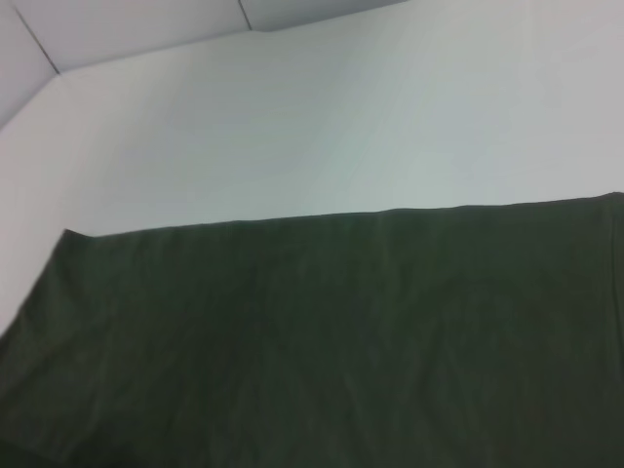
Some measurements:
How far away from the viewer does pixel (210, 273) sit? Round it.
51 centimetres
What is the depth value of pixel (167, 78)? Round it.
91 centimetres
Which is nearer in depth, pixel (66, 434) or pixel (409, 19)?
pixel (66, 434)
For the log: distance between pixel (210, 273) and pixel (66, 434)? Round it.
16 centimetres
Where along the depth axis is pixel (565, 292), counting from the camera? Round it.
39 centimetres
